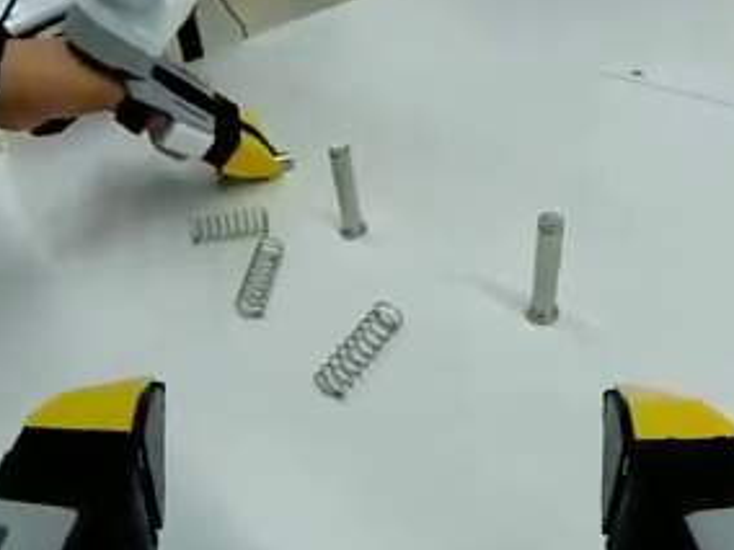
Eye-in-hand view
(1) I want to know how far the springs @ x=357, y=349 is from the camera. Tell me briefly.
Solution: The springs @ x=357, y=349 lies at roughly 26.1 centimetres from the camera.
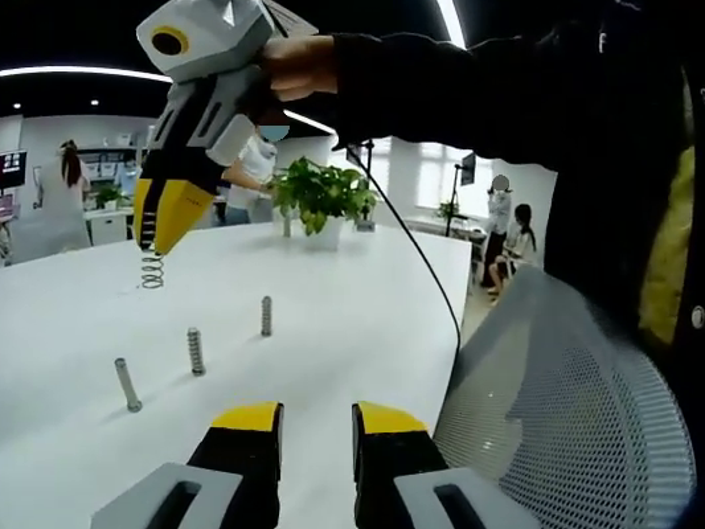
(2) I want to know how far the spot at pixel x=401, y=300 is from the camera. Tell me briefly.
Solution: The spot at pixel x=401, y=300 lies at roughly 58.4 centimetres from the camera.
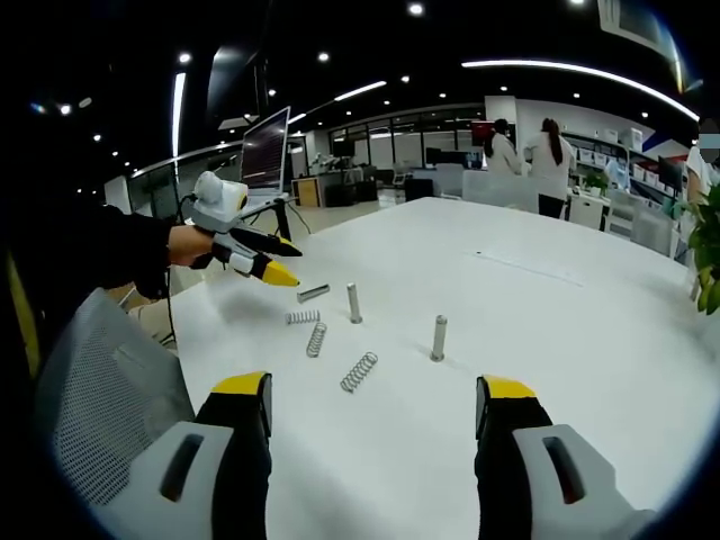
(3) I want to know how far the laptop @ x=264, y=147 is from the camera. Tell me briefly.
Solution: The laptop @ x=264, y=147 lies at roughly 57.5 centimetres from the camera.
